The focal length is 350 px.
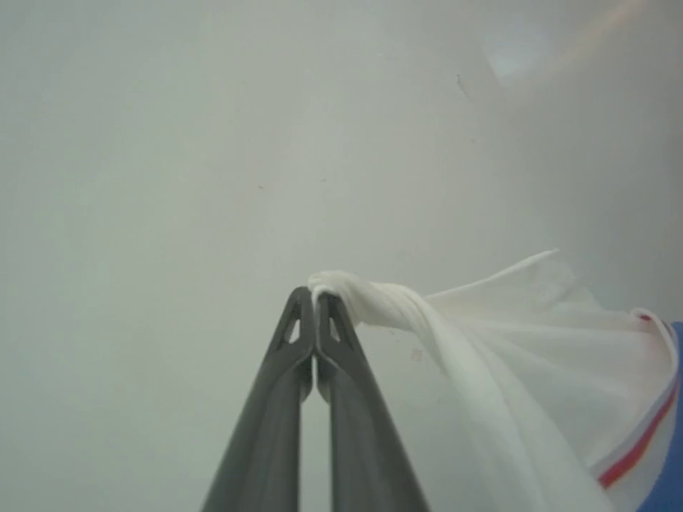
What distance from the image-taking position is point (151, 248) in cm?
39.1

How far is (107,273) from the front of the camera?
37.1 cm

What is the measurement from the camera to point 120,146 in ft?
1.282

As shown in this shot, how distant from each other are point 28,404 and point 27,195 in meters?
0.219

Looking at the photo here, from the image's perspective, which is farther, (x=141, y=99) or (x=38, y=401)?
(x=141, y=99)

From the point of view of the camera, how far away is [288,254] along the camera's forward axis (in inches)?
17.62

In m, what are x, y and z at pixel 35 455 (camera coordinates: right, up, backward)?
(-0.302, -0.199, -0.323)

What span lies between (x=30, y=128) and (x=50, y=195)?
8.5cm

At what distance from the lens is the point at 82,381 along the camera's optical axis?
1.139 feet

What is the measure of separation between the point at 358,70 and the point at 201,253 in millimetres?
378

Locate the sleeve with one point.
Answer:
(511, 333)

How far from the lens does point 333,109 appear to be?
0.519 metres

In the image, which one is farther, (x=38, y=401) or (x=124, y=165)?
(x=124, y=165)

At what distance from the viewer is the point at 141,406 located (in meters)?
0.361

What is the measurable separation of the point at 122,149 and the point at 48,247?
13.5cm

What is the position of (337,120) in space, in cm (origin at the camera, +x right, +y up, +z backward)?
(-0.6, 20.2, -51.6)

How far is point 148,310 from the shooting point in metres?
0.380
